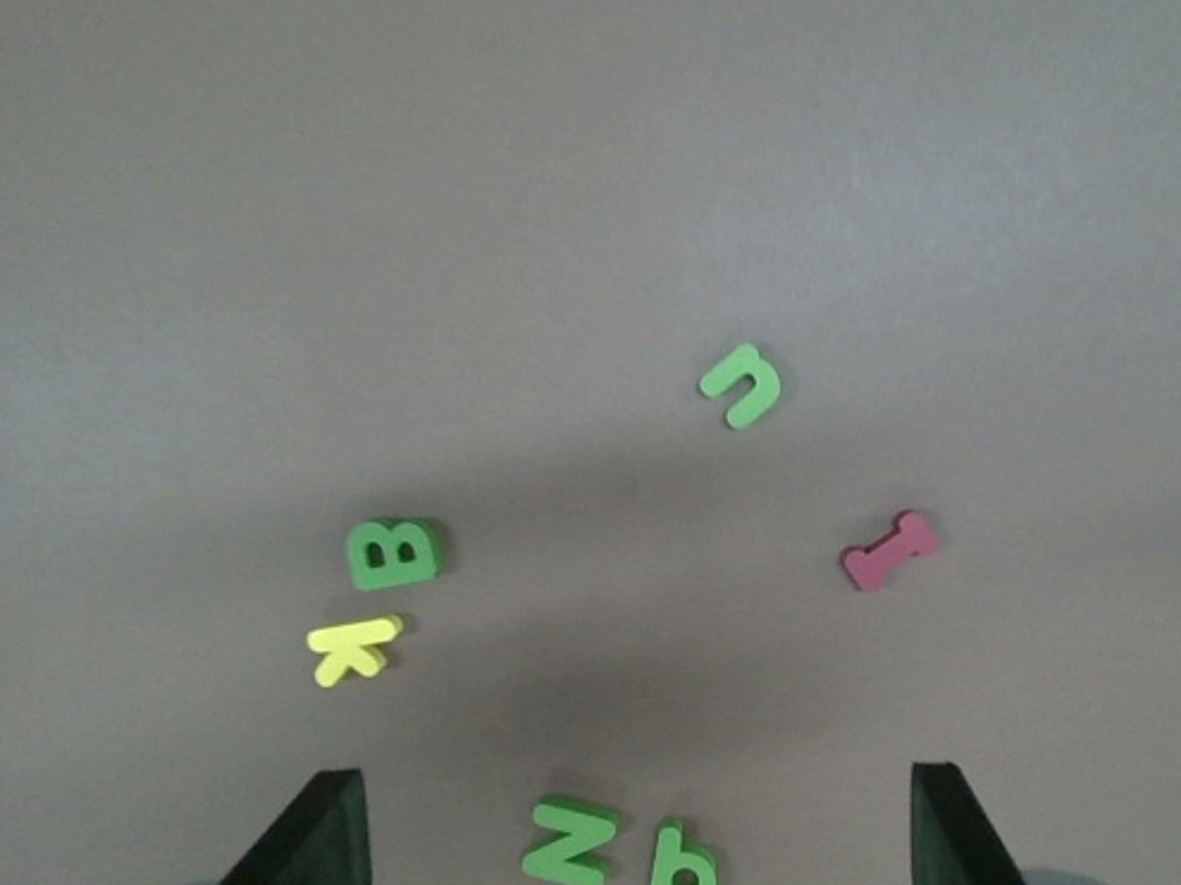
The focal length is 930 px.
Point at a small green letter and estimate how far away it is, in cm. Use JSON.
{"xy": [683, 881], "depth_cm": 35.2}
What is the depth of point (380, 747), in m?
0.35
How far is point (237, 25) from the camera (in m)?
0.32
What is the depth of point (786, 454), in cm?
33.2
